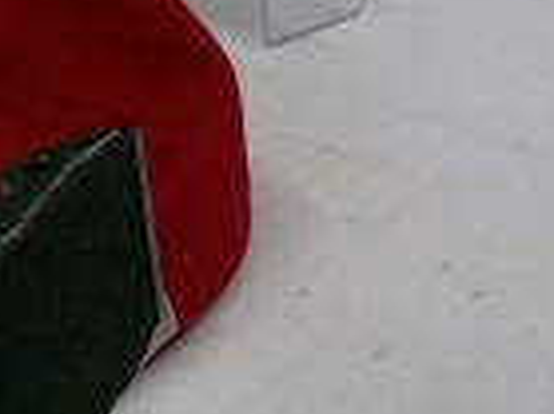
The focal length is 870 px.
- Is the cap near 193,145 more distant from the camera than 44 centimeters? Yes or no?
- no
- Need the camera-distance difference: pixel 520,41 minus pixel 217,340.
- 16 centimeters
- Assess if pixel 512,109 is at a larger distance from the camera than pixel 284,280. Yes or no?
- yes
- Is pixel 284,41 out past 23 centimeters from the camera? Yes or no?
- yes
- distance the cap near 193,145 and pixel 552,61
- 19 centimeters
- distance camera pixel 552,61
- 35 centimeters
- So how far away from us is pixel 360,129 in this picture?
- 31 centimeters
